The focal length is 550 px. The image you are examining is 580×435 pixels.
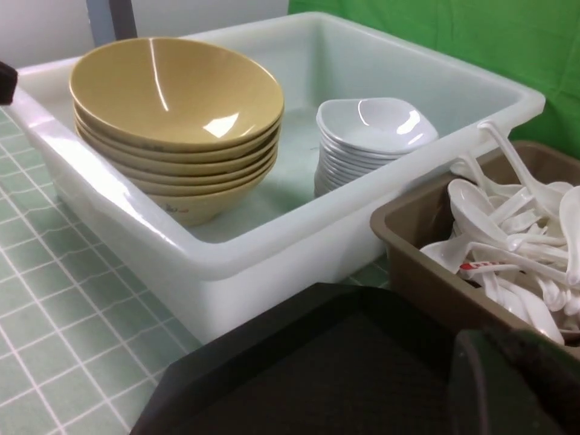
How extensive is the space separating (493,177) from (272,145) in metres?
0.26

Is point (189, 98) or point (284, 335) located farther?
point (189, 98)

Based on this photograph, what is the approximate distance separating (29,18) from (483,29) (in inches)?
34.21

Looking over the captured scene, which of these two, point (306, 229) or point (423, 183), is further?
point (423, 183)

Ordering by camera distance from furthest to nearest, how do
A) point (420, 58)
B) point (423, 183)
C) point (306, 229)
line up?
point (420, 58) → point (423, 183) → point (306, 229)

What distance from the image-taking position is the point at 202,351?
0.46m

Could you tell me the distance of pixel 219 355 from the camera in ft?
1.50

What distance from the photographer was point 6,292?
549mm

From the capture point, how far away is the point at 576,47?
624 mm

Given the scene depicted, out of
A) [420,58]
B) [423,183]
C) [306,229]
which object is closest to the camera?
[306,229]

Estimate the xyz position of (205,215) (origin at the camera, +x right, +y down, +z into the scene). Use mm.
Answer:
(-94, -2, 606)

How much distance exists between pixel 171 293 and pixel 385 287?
22.5cm

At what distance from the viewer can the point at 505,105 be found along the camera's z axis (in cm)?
67.5

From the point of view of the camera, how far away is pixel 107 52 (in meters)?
0.62

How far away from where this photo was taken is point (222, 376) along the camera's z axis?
0.45 metres

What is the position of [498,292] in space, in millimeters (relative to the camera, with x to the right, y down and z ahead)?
(194, 70, 506)

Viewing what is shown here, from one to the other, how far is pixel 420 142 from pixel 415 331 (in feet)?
0.67

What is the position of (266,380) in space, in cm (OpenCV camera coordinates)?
(-2.0, 14.3, 47.6)

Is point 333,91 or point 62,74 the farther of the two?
point 333,91

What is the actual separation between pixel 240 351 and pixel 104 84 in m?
0.34

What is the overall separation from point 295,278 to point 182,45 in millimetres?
337

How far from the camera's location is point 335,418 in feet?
1.48

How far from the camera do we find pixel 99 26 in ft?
2.64
